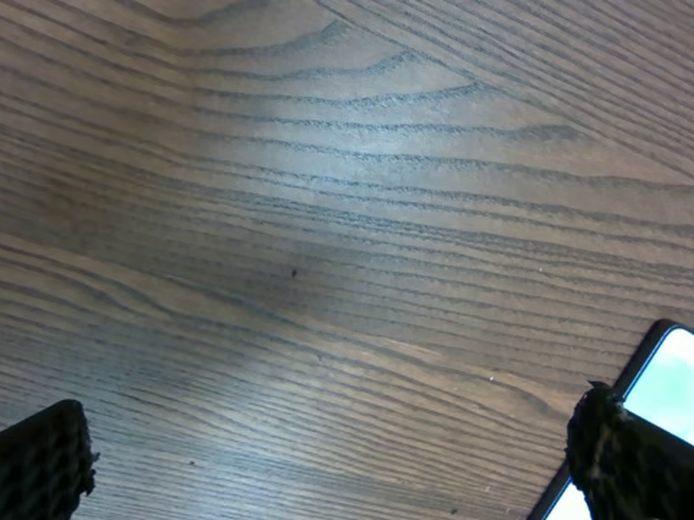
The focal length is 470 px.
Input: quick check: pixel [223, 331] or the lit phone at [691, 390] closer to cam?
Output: pixel [223, 331]
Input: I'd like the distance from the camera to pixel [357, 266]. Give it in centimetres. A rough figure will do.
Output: approximately 21 cm
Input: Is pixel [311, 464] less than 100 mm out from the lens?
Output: no
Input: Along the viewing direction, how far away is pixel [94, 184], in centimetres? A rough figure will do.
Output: approximately 18 cm
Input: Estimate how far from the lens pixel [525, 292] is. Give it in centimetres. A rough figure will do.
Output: approximately 23 cm
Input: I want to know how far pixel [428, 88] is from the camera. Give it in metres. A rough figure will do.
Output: approximately 0.20 m
